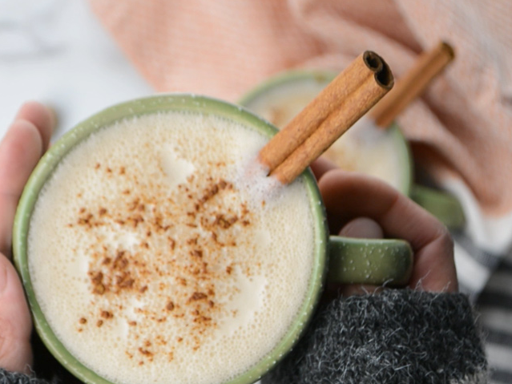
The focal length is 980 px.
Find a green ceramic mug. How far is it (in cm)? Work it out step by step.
Pixel: (321, 271)
Edge pixels: (15, 224), (408, 279)
Span in the image = √((408 − 15)² + (279 − 224)²) = 397 px
True span ≈ 12.4 cm
Distance from the camera = focal length × true span / span in the image = 980 × 12.4 / 397 = 30.6 cm
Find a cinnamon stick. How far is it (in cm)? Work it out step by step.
Pixel: (327, 116)
Edge pixels: (269, 171), (385, 62)
Span in the image = √((385 − 269)² + (171 − 62)²) = 159 px
True span ≈ 4.8 cm
Distance from the camera = focal length × true span / span in the image = 980 × 4.8 / 159 = 29.6 cm
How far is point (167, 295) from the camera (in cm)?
30.6
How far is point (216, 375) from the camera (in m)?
0.31
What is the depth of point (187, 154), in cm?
30.6
